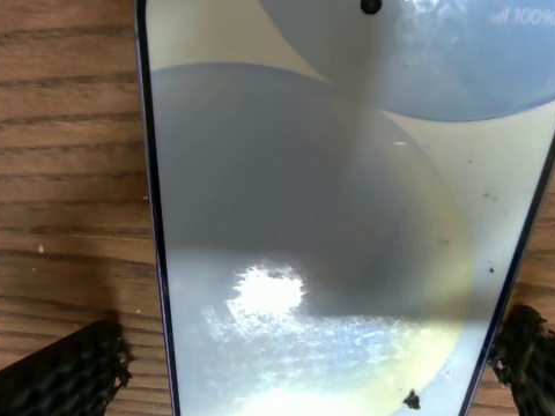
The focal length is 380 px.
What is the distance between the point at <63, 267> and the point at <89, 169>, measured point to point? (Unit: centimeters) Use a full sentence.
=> The straight-line distance between the point at <63, 267> and the point at <89, 169> is 2.7cm.
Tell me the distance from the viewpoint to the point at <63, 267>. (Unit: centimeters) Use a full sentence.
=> Measured from the camera, the point at <63, 267> is 9.1cm away.
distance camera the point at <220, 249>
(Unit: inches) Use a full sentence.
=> The distance from the camera to the point at <220, 249> is 3.4in.
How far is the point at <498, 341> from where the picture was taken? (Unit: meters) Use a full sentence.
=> The depth of the point at <498, 341> is 0.088m.
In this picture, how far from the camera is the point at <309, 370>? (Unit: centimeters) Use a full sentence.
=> The point at <309, 370> lies at roughly 9.7cm from the camera.
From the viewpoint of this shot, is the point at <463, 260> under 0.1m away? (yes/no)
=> Yes
